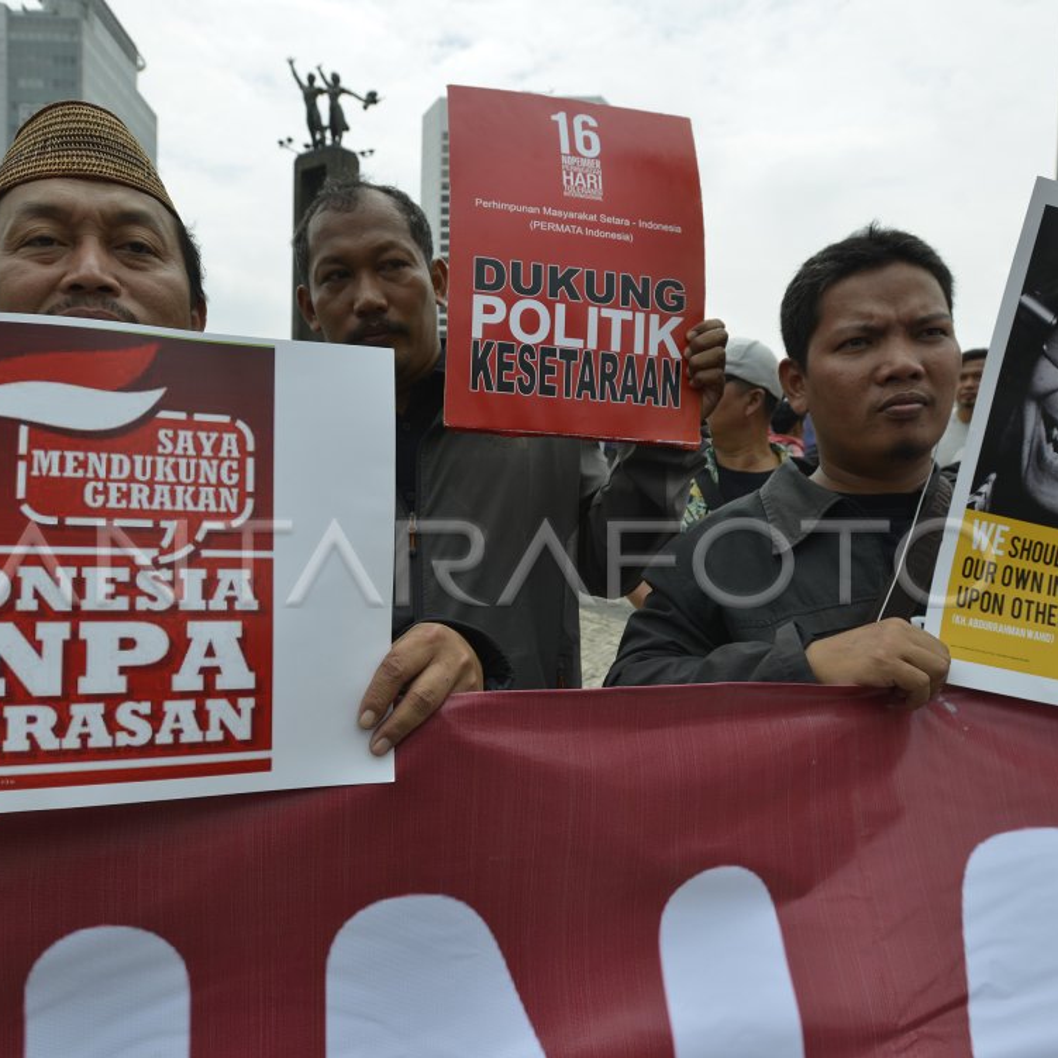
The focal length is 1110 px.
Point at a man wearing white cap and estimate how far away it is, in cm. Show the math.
Pixel: (737, 431)
Endpoints: (698, 523), (761, 341)
Size in pixels = √((761 − 698)² + (523 − 341)²) = 193 px
True size ≈ 38.0 cm
Distance = focal length × true size ÷ size in pixels = 1110 × 38.0 ÷ 193 = 218.5 cm
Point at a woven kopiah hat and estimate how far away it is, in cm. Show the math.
Pixel: (75, 152)
Endpoints: (7, 151), (145, 154)
Size in pixels = √((145 − 7)² + (154 − 151)²) = 138 px
True size ≈ 13.2 cm
Distance = focal length × true size ÷ size in pixels = 1110 × 13.2 ÷ 138 = 106.2 cm
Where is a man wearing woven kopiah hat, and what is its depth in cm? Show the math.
Pixel: (83, 228)
Endpoints: (2, 161), (202, 327)
Size in pixels = √((202 − 2)² + (327 − 161)²) = 260 px
True size ≈ 23.8 cm
Distance = focal length × true size ÷ size in pixels = 1110 × 23.8 ÷ 260 = 101.6 cm
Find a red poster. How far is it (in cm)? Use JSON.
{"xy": [9, 558], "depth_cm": 74.1}
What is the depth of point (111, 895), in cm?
78.7
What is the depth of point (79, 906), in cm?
78.1
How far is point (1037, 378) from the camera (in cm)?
95.7
